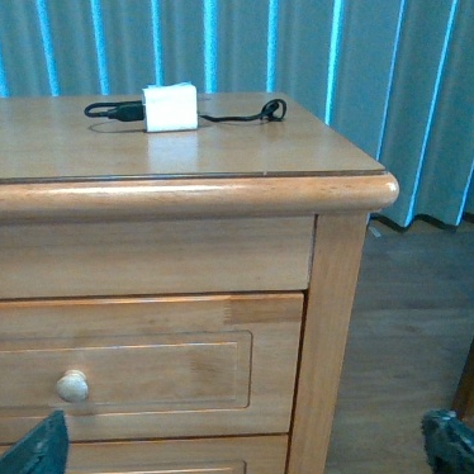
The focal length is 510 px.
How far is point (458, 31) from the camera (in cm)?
133.2
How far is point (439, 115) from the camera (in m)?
1.45
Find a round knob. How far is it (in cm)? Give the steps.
Position in the image: (74, 389)
Opposite edges: (56, 386), (88, 386)
Span in the image = 88 - 56 = 32 px
Actual span ≈ 2.5 cm
Depth = focal length × actual span / span in the image = 510 × 2.5 / 32 = 39.8 cm
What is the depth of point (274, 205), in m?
0.33
